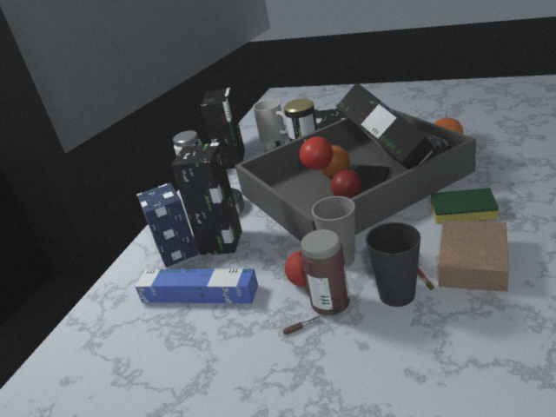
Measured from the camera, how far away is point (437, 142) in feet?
3.486

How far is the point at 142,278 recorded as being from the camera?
36.51 inches

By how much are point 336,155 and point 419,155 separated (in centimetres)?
18.0

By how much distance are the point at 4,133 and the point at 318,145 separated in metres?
1.741

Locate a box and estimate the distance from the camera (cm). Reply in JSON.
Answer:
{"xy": [473, 255], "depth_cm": 82.0}

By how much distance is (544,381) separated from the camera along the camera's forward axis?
0.663m

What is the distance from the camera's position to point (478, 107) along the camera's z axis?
1.349m

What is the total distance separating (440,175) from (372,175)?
15.0 centimetres

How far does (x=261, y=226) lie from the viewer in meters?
1.068

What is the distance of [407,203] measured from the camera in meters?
1.030

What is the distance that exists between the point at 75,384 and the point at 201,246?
328 millimetres

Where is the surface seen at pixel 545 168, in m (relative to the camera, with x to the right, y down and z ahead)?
(0.535, -0.079, 1.061)

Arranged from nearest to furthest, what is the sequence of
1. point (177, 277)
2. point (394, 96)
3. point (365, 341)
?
1. point (365, 341)
2. point (177, 277)
3. point (394, 96)

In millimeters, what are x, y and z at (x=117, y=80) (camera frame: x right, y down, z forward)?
(-1334, -1066, 4406)

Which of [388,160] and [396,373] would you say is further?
[388,160]

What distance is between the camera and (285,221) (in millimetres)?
1028

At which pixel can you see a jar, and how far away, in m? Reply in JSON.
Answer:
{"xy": [325, 272], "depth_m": 0.771}

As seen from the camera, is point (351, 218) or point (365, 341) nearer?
point (365, 341)

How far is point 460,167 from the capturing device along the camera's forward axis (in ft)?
3.507
